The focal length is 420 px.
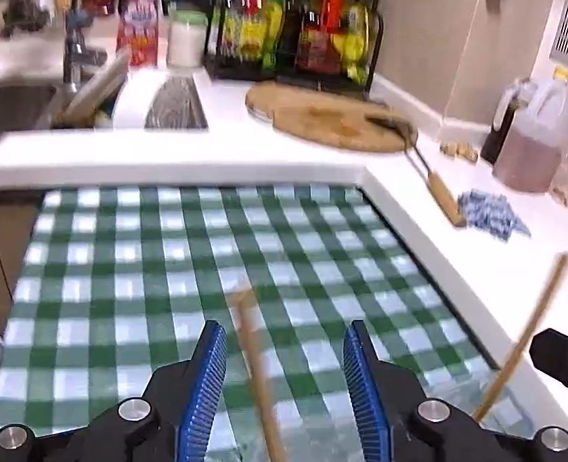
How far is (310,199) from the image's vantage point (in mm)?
630

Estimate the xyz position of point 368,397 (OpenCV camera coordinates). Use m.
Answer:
(0.020, 0.039, 0.091)

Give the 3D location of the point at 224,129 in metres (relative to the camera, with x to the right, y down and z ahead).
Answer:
(-0.099, -0.168, 0.675)

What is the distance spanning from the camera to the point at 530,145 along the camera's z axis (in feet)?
2.150

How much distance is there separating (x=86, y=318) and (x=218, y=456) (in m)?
0.187

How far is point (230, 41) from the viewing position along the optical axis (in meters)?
0.871

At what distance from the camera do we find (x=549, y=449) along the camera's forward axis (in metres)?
0.062

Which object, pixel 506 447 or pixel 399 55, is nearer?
pixel 506 447

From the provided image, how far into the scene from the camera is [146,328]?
1.239ft

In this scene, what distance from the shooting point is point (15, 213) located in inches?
20.77

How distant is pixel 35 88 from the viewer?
2.585 ft

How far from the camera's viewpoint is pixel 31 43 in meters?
0.846

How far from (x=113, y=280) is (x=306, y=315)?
21.0cm

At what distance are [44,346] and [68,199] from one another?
0.827 feet

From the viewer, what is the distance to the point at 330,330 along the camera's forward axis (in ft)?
1.375

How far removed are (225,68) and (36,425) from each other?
0.836 m

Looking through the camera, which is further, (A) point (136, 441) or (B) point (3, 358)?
(B) point (3, 358)

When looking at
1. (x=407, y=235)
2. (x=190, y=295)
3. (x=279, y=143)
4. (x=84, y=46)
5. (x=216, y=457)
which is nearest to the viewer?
(x=216, y=457)

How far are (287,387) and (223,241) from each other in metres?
0.219

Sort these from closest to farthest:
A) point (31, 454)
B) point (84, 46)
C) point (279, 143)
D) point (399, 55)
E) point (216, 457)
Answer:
point (31, 454), point (216, 457), point (279, 143), point (84, 46), point (399, 55)

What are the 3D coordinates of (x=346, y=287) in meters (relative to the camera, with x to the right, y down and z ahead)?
(0.073, 0.066, 0.482)

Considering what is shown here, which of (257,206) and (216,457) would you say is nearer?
(216,457)

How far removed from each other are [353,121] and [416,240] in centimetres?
31.9
